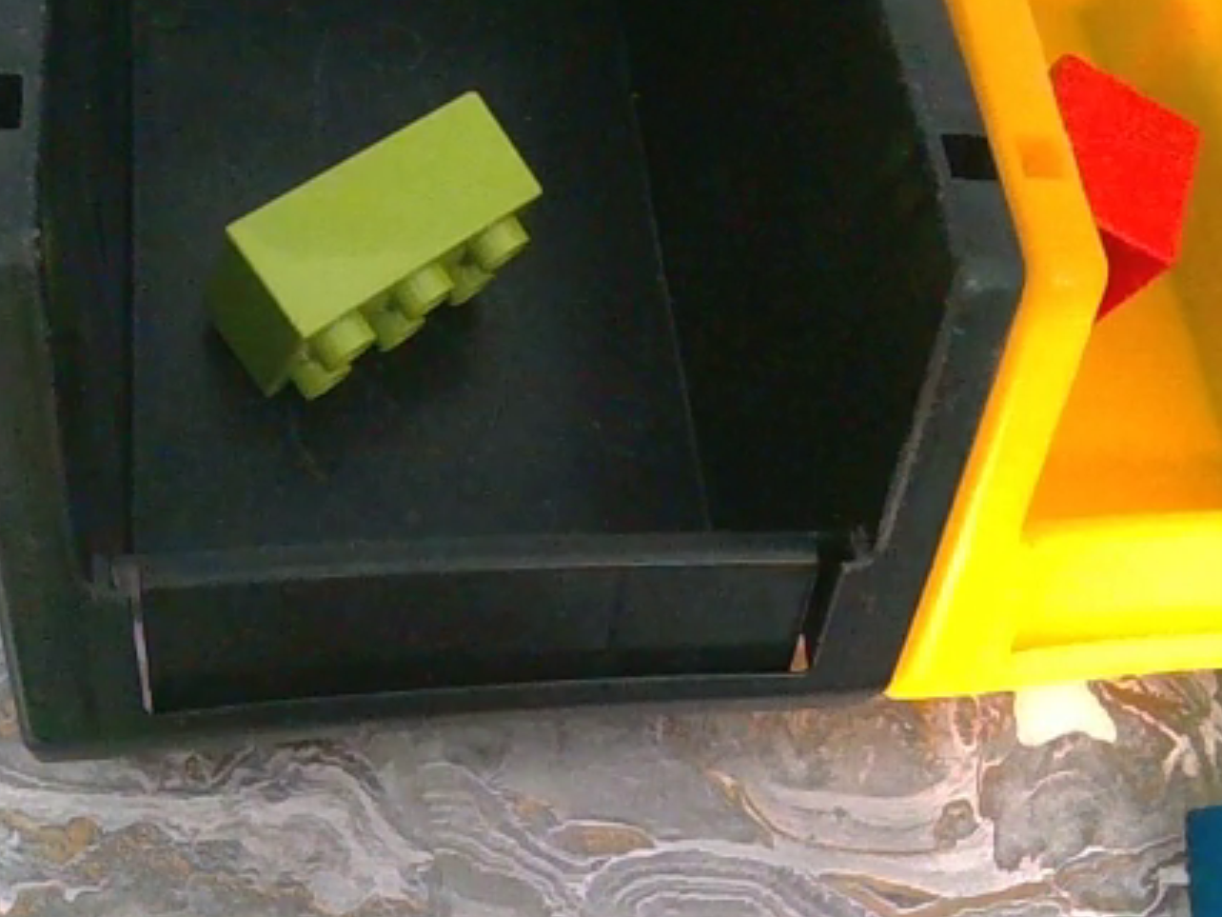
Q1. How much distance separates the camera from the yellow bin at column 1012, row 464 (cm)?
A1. 14.6 centimetres

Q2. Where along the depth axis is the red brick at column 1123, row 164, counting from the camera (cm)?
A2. 20.8 centimetres

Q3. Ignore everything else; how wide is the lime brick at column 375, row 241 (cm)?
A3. 2.6 centimetres

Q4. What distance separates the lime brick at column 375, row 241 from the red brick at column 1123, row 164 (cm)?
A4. 14.4 centimetres

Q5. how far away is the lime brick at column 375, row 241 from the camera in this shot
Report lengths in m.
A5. 0.166 metres

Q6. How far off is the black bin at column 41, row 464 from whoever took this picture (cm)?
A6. 11.6 centimetres

